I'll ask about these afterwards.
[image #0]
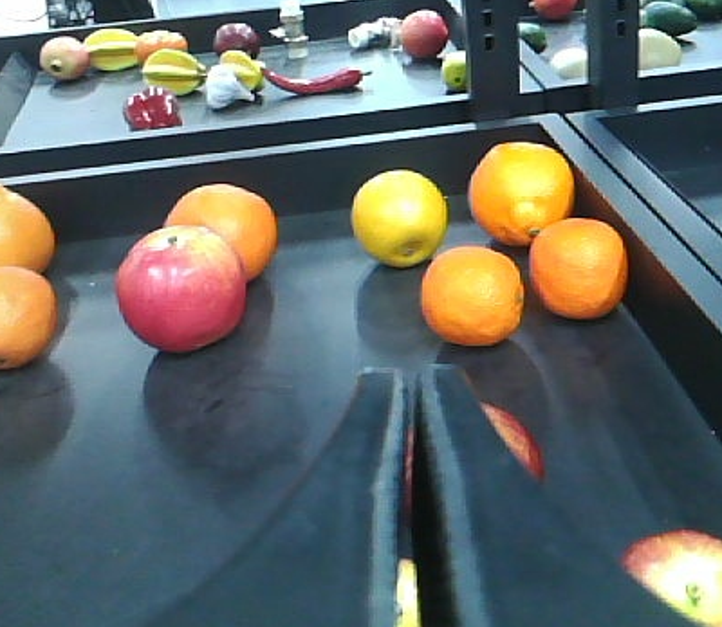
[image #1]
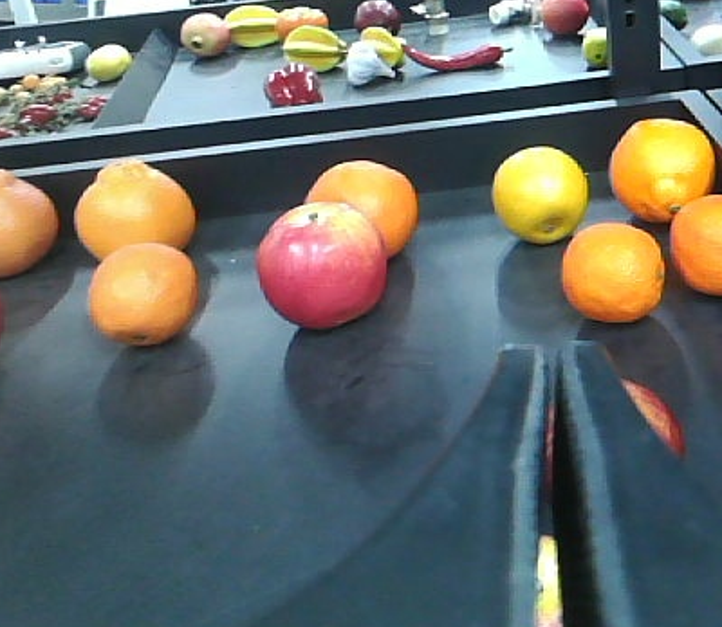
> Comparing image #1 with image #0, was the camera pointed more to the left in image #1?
yes
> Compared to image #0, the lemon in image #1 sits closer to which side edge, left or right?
right
